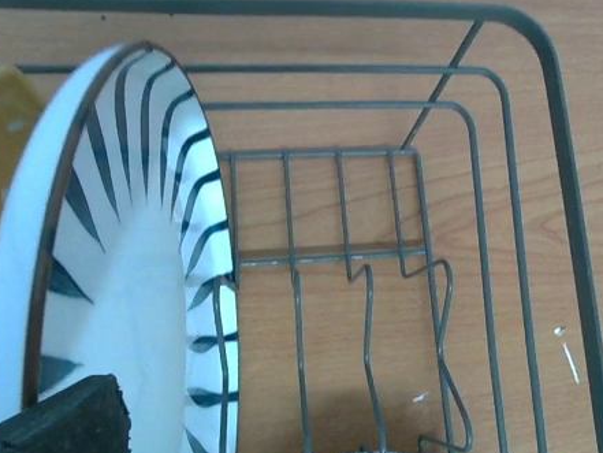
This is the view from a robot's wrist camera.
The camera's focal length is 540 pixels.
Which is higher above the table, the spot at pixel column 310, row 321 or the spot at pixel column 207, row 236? spot at pixel column 207, row 236
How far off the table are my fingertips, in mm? 199
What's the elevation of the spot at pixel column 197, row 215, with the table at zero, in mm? 59
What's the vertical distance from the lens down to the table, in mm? 297
